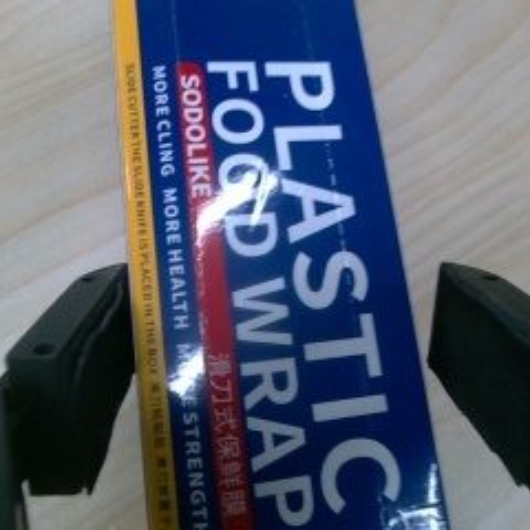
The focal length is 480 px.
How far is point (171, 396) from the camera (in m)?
0.08
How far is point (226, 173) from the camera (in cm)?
8.5
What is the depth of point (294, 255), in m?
0.08
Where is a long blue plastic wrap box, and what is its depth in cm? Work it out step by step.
Position in the image: (290, 274)
Edges: (130, 275), (401, 256)
Size in pixels = √((401 - 130)² + (275 - 256)²) = 272 px
Real size ≈ 4.8 cm
Depth = focal length · real size / size in pixels = 480 · 4.8 / 272 = 8.5 cm
